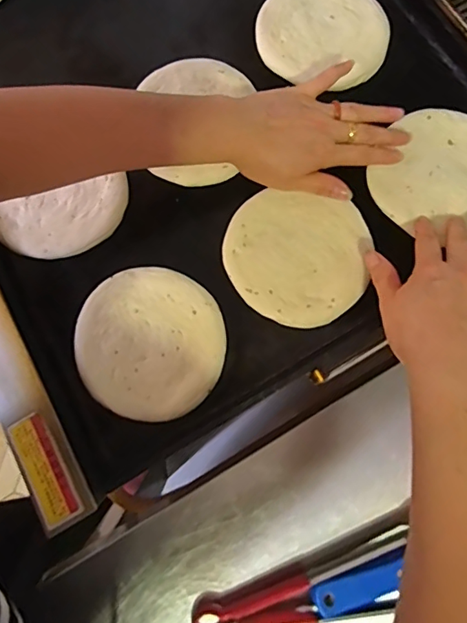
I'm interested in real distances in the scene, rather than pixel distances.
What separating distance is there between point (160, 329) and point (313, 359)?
136 millimetres

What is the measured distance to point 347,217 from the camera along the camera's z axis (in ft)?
1.453

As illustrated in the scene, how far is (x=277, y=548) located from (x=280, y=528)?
0.66 inches

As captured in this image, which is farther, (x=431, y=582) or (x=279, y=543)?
(x=279, y=543)

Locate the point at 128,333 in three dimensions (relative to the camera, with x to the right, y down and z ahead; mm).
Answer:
(-91, 16, 428)

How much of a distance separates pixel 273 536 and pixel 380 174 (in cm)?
37.0

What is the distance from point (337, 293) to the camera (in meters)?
0.437

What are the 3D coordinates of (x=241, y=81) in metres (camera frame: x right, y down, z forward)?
(0.008, -0.227, 0.448)

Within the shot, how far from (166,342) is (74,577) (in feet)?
0.873

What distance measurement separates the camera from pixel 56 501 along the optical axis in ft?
1.298

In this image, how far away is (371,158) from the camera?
0.428 meters

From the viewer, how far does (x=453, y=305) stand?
1.143 feet

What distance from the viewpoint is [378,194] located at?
1.472ft

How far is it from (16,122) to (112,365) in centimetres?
21.8

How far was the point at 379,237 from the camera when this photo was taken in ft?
1.474

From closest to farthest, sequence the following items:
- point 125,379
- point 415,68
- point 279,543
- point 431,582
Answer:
point 431,582
point 125,379
point 415,68
point 279,543

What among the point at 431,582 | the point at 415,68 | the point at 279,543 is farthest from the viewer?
the point at 279,543

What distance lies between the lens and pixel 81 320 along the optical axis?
42.5 centimetres

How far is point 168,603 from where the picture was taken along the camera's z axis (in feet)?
1.741

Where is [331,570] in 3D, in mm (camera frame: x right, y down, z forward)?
(90, 236, 526)

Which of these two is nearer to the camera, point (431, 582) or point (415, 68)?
point (431, 582)

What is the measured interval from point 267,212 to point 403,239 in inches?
4.95
